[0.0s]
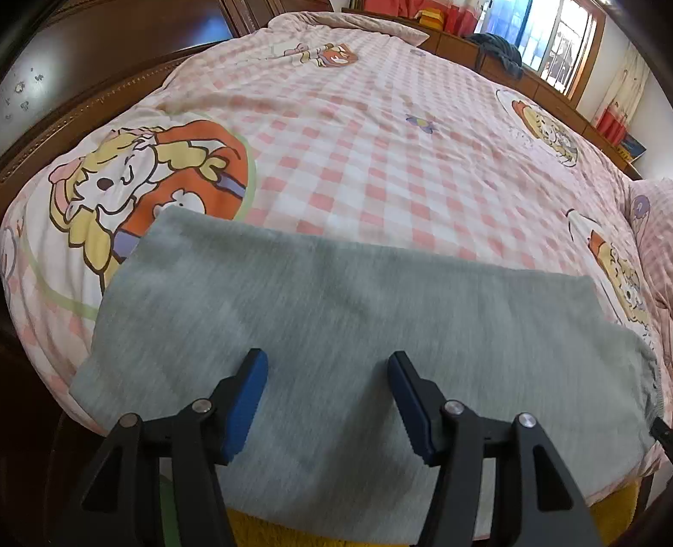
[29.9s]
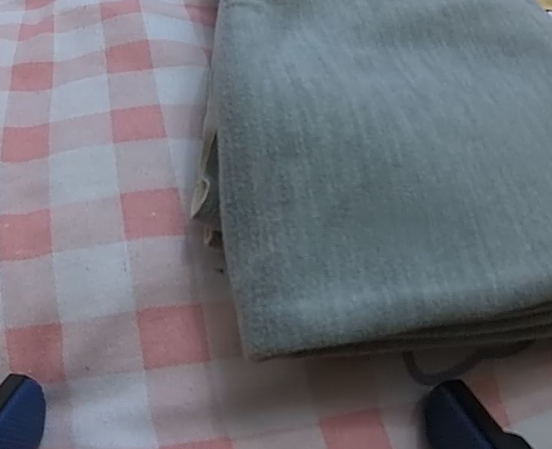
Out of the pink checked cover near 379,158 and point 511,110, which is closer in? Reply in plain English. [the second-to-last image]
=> That would be the pink checked cover near 379,158.
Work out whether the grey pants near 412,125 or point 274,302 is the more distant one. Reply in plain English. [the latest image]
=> The farther one is the grey pants near 412,125.
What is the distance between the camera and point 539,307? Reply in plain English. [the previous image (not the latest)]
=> That's 149 millimeters.
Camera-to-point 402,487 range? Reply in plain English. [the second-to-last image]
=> I'd say 86 millimeters.
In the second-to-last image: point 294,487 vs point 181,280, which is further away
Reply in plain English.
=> Point 181,280 is the farther one.
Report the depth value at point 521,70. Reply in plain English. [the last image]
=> Approximately 134 millimeters.
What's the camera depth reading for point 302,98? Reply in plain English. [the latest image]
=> That's 103 millimeters.
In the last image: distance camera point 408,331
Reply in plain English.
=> About 88 millimeters from the camera.
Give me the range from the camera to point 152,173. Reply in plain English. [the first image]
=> About 172 millimeters from the camera.
